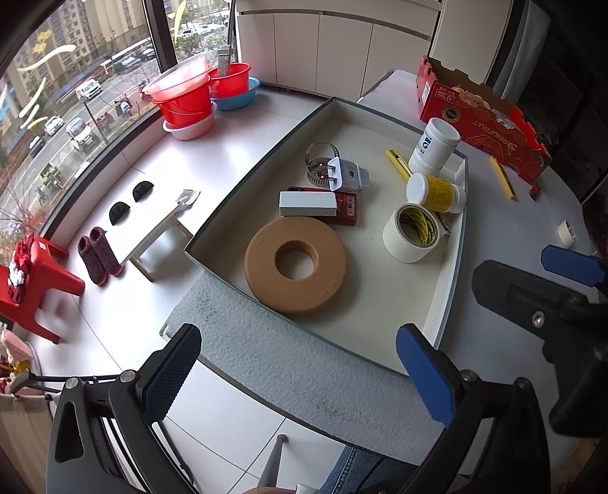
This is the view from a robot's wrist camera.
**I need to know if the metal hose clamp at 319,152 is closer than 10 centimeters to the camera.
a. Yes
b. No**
b. No

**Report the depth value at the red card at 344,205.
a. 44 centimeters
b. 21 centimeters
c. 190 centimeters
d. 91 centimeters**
b. 21 centimeters

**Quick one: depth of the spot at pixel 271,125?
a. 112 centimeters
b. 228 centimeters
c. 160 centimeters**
a. 112 centimeters

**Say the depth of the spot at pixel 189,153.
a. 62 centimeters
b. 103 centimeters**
b. 103 centimeters

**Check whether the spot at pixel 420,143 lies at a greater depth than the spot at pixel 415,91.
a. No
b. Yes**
a. No

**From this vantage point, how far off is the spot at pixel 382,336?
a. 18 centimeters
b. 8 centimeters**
a. 18 centimeters

